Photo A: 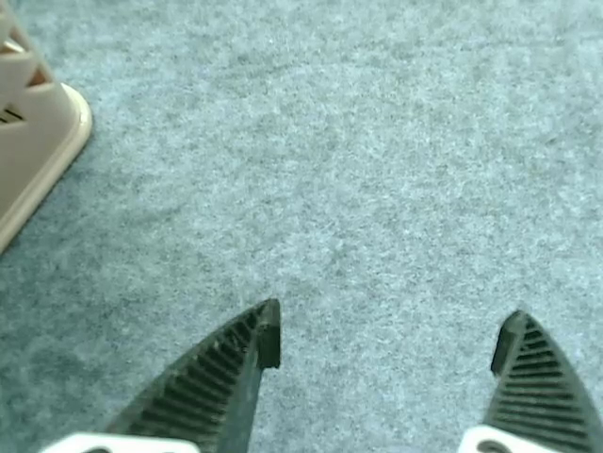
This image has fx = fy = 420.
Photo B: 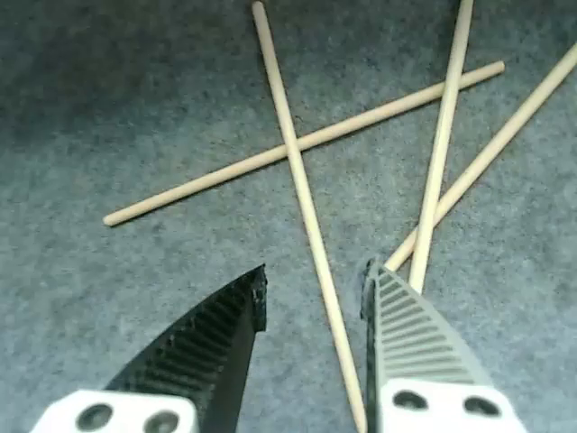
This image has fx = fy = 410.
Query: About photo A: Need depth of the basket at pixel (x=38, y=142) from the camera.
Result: Approximately 153 mm
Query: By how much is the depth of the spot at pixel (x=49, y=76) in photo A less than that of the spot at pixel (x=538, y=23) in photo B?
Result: 23 mm
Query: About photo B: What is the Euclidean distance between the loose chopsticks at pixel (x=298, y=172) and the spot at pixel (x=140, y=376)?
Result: Approximately 114 mm
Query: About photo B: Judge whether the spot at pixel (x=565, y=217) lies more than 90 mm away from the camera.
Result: Yes
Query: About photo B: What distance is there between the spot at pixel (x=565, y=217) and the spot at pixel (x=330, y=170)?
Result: Approximately 92 mm
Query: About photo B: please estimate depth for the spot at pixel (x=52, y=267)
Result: Approximately 202 mm
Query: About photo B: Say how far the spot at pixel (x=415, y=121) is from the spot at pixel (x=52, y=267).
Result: Approximately 185 mm
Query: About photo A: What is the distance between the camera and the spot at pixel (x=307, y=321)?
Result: Approximately 161 mm
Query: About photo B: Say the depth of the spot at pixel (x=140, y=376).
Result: Approximately 85 mm
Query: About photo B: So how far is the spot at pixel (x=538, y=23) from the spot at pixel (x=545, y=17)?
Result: Approximately 4 mm
